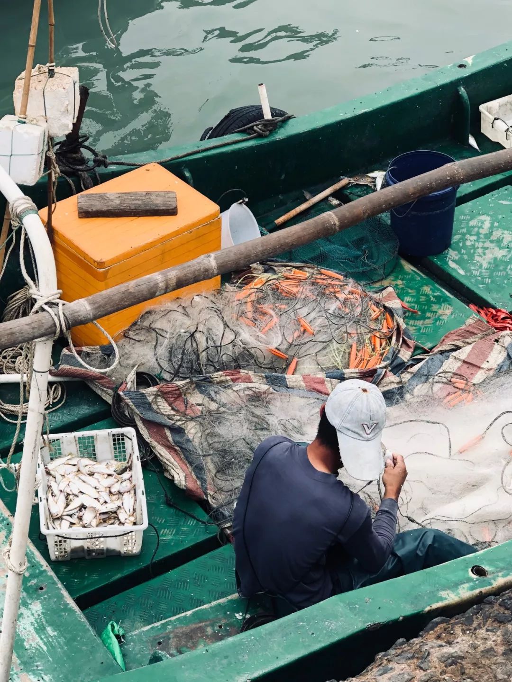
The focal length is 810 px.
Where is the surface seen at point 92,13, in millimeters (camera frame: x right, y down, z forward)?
(-2368, -4742, 11766)

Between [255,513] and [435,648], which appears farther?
[255,513]

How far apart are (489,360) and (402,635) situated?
98.8 inches

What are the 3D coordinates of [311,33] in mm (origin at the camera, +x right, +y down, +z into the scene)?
(807, -4496, 11859)

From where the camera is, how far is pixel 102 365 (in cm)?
516

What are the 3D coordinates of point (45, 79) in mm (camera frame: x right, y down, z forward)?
(-846, -1052, 3264)

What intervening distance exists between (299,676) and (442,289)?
12.1 feet

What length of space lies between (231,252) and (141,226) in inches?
64.7

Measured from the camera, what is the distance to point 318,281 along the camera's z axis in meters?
5.73

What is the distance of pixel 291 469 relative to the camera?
335 centimetres

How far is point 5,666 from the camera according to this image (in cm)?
295

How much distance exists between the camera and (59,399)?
512cm

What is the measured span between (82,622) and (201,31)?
33.4ft

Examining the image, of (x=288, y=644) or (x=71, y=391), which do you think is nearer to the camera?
(x=288, y=644)

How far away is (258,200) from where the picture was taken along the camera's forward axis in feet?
22.3

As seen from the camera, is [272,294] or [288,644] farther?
[272,294]

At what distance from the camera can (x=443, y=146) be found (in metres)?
7.46

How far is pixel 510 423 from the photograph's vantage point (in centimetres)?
468

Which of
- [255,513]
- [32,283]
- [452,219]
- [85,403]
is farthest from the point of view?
[452,219]

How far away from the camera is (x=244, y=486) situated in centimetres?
355

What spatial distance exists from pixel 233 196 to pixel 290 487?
12.4 feet

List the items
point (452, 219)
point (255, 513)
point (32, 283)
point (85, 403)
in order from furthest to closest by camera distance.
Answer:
1. point (452, 219)
2. point (85, 403)
3. point (255, 513)
4. point (32, 283)

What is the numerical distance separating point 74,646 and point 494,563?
1.69 m
